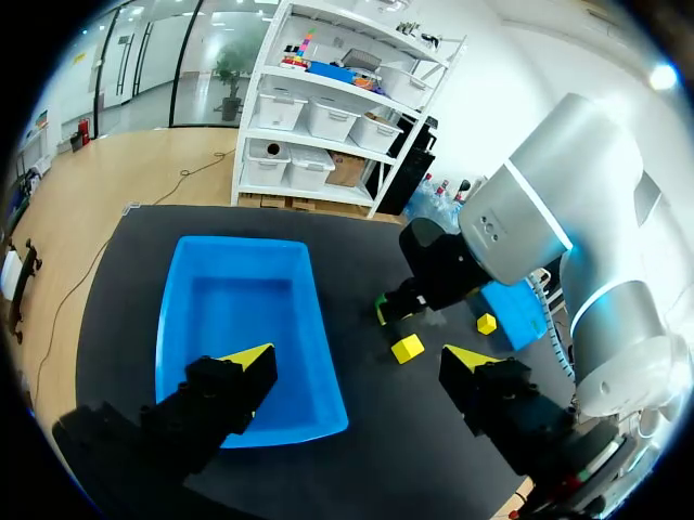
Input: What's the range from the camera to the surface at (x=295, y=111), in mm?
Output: around 1097 millimetres
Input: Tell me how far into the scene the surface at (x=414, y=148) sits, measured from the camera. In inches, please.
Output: around 62.5 inches
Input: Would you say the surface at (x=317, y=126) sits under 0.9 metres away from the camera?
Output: no
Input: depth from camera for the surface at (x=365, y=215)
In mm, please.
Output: around 1935 millimetres
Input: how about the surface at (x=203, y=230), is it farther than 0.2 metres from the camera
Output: yes
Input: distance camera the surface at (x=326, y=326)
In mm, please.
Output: around 307 millimetres
